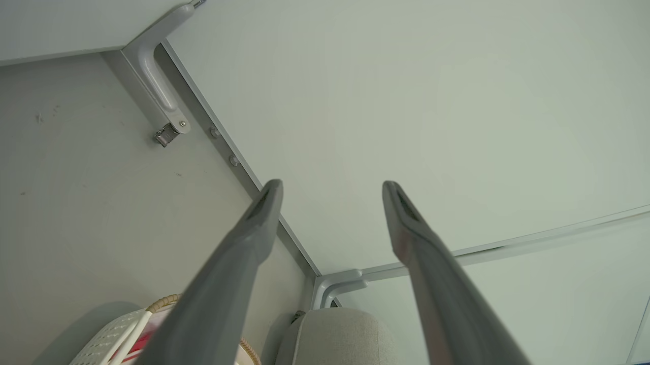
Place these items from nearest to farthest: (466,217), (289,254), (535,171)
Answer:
(535,171) → (466,217) → (289,254)

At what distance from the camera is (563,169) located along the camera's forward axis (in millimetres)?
559

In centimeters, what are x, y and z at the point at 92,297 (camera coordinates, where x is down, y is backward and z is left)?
(18.4, -35.4, 34.9)

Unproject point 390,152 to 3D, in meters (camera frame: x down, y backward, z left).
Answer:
(-0.058, -0.626, -0.162)

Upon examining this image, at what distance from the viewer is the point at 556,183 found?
0.584m

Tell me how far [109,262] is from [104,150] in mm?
194

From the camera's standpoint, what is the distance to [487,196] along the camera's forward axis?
0.654 metres

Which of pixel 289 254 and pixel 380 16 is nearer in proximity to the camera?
pixel 380 16

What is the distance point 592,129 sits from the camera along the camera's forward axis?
501 mm

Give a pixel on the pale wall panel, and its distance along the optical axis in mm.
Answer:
[432,101], 540 mm

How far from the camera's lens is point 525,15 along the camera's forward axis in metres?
0.420

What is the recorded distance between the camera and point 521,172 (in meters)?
0.588

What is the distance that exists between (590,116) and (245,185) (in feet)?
2.813

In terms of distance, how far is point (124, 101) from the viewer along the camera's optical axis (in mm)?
484

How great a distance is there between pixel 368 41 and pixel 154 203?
21.12 inches

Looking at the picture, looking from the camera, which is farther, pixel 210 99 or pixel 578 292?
pixel 578 292

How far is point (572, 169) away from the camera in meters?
0.557

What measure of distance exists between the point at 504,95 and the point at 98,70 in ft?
2.629
